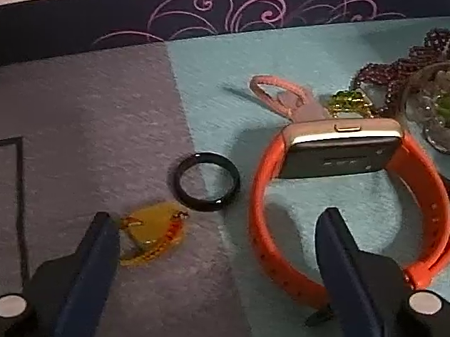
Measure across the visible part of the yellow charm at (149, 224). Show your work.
Real size ≈ 1.6 cm
Endpoints: (144, 207), (160, 255)
Size in the image = √((160 - 144)² + (255 - 207)²) = 51 px
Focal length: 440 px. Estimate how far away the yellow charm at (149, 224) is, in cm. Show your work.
Depth = focal length · real size / size in the image = 440 · 1.6 / 51 = 13.8 cm
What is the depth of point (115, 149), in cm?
15.5
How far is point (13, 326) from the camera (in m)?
0.067
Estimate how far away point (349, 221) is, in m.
0.139
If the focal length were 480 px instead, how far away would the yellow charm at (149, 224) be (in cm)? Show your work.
Depth = focal length · real size / size in the image = 480 · 1.6 / 51 = 15.1 cm
